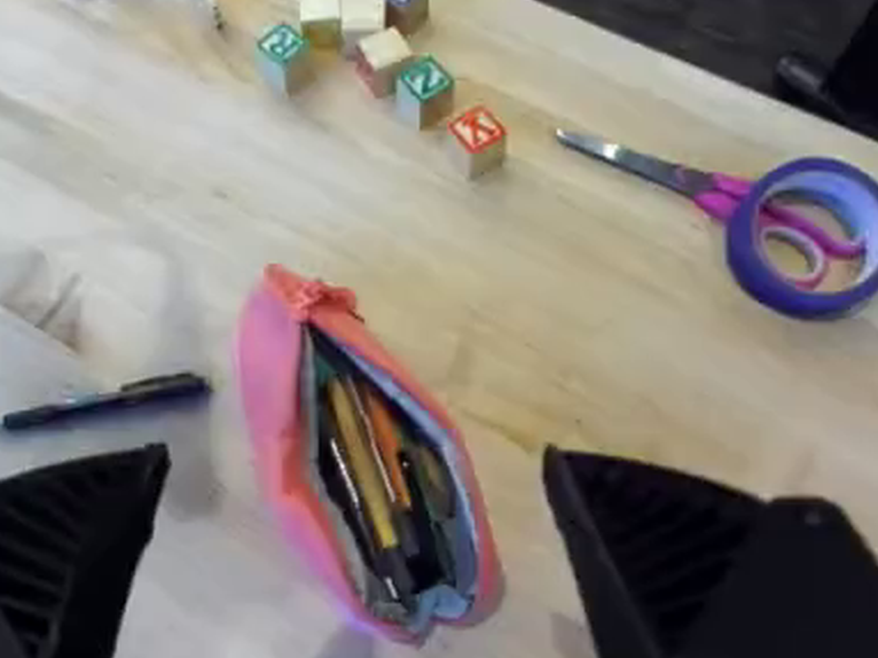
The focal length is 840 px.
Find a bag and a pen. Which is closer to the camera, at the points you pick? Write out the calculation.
Bag: at (365, 468), depth ≈ 47.0 cm
Pen: at (182, 386), depth ≈ 52.6 cm
Depths: 47.0 < 52.6
Closer: bag
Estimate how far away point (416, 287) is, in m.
0.551
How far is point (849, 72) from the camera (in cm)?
143.3
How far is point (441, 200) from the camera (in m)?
0.574
